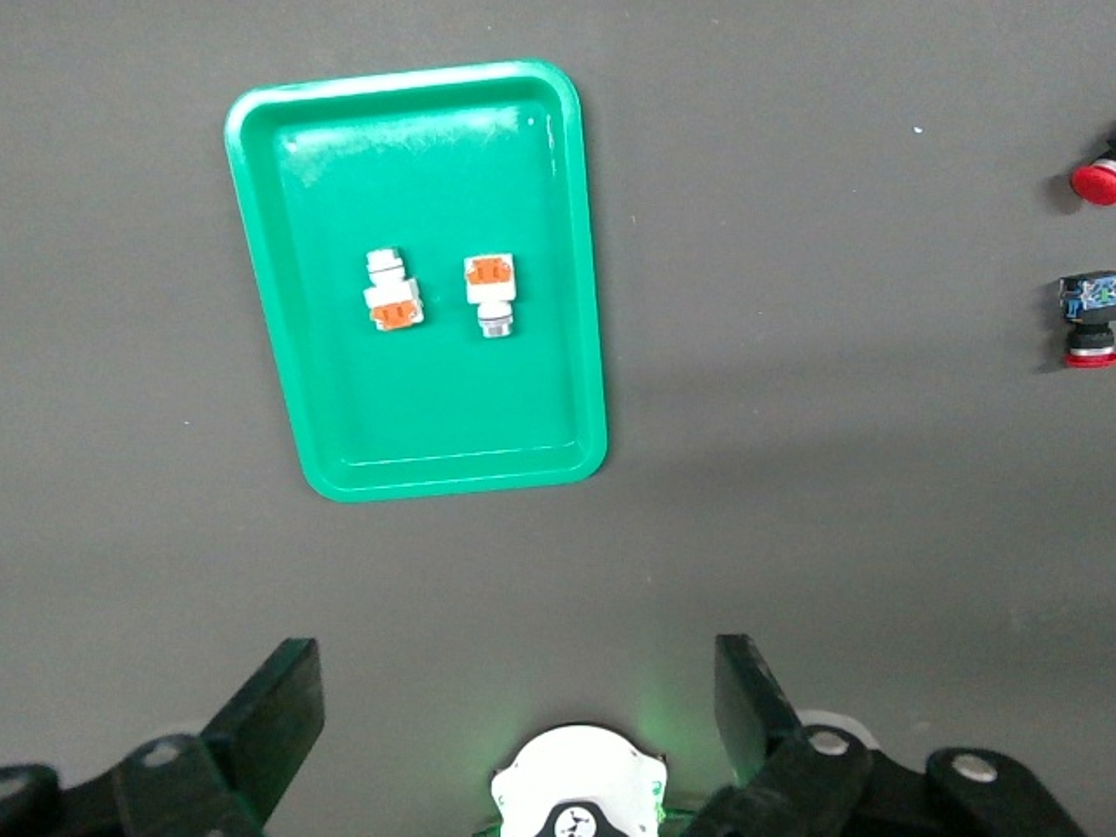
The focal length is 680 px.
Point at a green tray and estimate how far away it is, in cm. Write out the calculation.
Pixel: (450, 164)
Endpoints: (397, 73), (441, 493)
Size in pixels = √((441 − 397)² + (493 − 73)²) = 422 px
Real size ≈ 33.2 cm
Depth = focal length × real size / size in pixels = 680 × 33.2 / 422 = 53.5 cm
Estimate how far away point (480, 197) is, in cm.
53.8
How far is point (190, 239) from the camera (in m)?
0.548
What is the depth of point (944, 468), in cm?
61.5
